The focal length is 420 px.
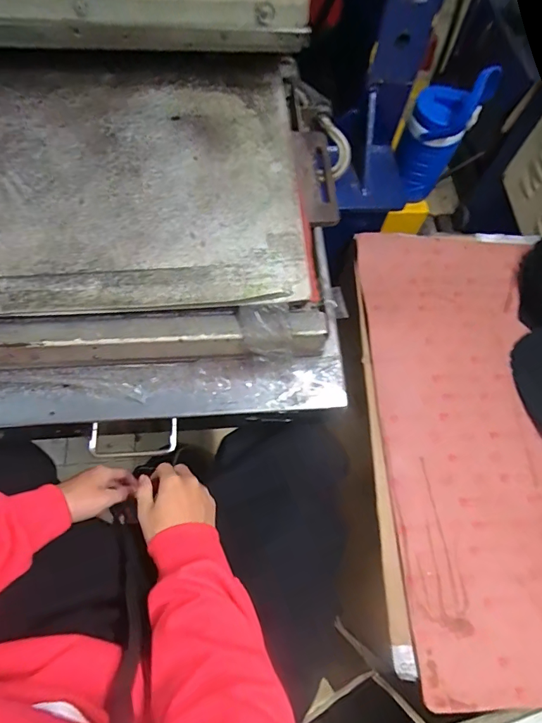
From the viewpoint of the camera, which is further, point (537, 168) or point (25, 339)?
point (537, 168)

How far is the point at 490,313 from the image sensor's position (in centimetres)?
79.6

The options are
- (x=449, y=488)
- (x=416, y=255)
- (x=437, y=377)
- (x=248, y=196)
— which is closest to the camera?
(x=248, y=196)

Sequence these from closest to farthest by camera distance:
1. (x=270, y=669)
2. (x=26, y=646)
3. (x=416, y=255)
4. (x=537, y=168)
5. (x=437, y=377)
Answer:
(x=270, y=669), (x=26, y=646), (x=437, y=377), (x=416, y=255), (x=537, y=168)

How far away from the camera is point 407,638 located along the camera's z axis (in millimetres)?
573

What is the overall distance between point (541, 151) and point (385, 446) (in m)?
1.061

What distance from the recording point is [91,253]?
0.476 m

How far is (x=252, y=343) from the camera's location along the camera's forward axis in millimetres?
477

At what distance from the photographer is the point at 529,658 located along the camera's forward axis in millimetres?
566

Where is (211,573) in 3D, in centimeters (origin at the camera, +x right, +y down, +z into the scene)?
(-5.4, 19.1, 37.6)

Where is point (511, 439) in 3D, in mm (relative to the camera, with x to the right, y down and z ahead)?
(402, 130, 697)

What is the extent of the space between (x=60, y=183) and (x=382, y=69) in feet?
1.840

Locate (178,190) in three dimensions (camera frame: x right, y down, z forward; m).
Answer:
(-0.115, -0.213, 0.518)

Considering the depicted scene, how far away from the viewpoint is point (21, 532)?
0.413 meters

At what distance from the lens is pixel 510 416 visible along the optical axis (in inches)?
28.05

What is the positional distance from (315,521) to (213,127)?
1.801ft

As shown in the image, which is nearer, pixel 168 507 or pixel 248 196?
pixel 168 507

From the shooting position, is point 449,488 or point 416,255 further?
point 416,255

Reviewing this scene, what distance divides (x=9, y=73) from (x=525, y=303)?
3.042ft

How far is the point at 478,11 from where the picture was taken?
155.1cm

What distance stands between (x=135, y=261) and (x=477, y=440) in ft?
1.953

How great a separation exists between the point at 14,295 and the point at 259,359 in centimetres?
28.0

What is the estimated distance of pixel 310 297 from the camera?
478mm
